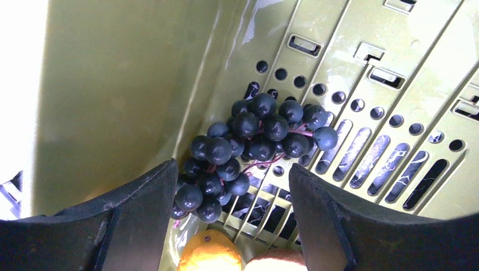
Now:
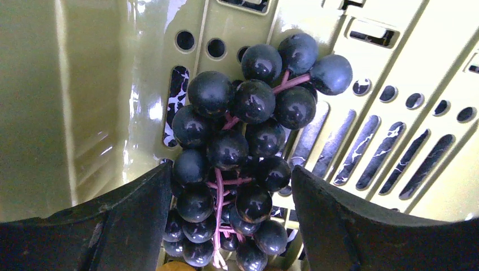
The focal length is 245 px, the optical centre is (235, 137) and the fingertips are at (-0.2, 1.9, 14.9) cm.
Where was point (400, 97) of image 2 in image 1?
[405, 124]
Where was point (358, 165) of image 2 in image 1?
[370, 174]
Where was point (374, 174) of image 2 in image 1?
[383, 183]
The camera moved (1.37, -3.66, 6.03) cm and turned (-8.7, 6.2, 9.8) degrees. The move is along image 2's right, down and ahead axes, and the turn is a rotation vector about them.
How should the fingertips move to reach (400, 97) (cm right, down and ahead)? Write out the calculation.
Same point in image 1: (405, 124)
Lens distortion: small
With the camera's turn undone = (405, 124) rotated by (8.7, -6.2, -9.8) degrees = (365, 63)
Shift in x = 365 − 400 = -35 px
Pixels from centre = 365 − 235 = 130 px
Depth = (focal length × move right − pixels from centre × move ahead) ÷ shift = (245 × 1.37 − 130 × 6.03) ÷ (-35) = (335.65 − 783.9) ÷ (-35) = -448.25 ÷ (-35) = 12.8 cm
Right of the camera ≈ 8.8 cm
Down from the camera ≈ -2.1 cm
Offset = (right, down, depth) − fingertips = (8.8, -2.1, 12.8) − (-0.2, 1.9, 14.9) = (9.0, -4.0, -2.1) cm
Is that point where the fingertips would close? no
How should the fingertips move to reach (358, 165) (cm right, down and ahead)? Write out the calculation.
Same point in image 1: (370, 174)
Lens distortion: small
With the camera's turn undone = (370, 174) rotated by (8.7, -6.2, -9.8) degrees = (338, 116)
Shift in y = 116 − 165 = -49 px
Pixels from centre = 116 − 137 = -21 px
Depth = (focal length × move down − pixels from centre × move ahead) ÷ shift = (245 × (-3.66) − (-21) × 6.03) ÷ (-49) = (-896.7 − (-126.63)) ÷ (-49) = -770.07 ÷ (-49) = 15.7 cm
Right of the camera = (x − centre x) × depth ÷ focal length = (358 − 235) × 15.7 ÷ 245 = 7.9 cm
Down from the camera = (y − centre y) × depth ÷ focal length = (165 − 137) × 15.7 ÷ 245 = 1.8 cm
Offset = (right, down, depth) − fingertips = (7.9, 1.8, 15.7) − (-0.2, 1.9, 14.9) = (8.1, -0.1, 0.8) cm
Is that point where the fingertips would close? no
